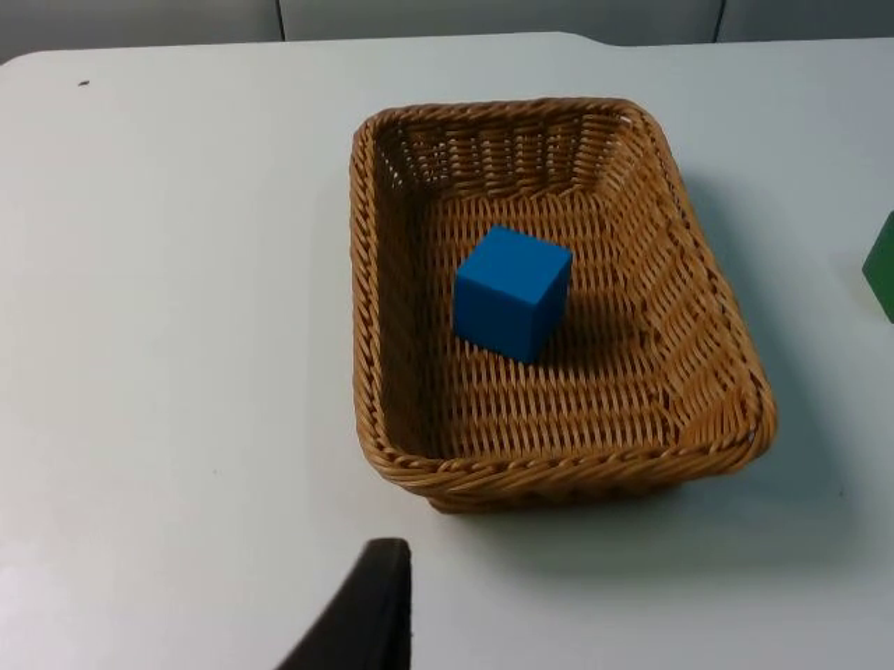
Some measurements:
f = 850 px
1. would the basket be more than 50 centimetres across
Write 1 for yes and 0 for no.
0
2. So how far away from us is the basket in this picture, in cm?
46.5 centimetres
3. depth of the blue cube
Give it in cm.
46.6 centimetres
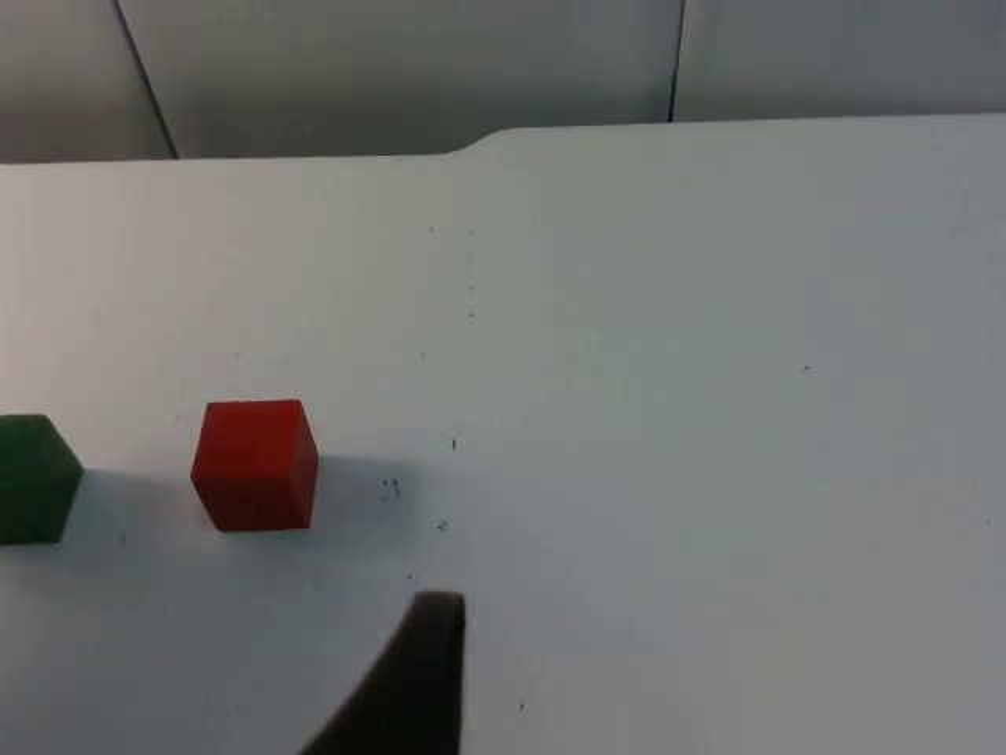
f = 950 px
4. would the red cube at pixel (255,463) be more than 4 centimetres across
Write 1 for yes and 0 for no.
1
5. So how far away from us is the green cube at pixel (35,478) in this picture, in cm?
49.1 centimetres
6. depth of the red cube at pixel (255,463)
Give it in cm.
48.1 centimetres
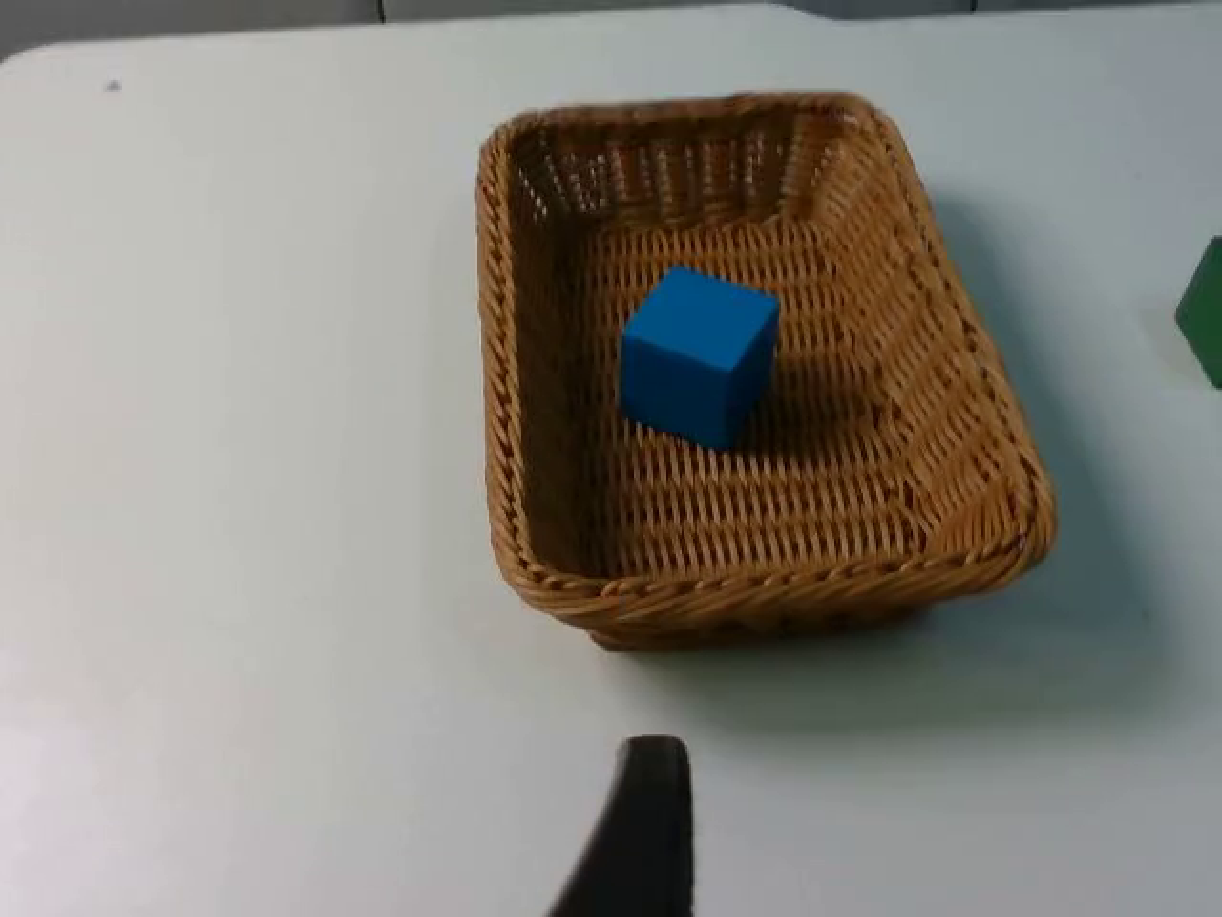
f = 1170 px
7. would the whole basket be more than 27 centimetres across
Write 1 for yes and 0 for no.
0
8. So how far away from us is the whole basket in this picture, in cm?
46.1 centimetres
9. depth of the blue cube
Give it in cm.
47.2 centimetres
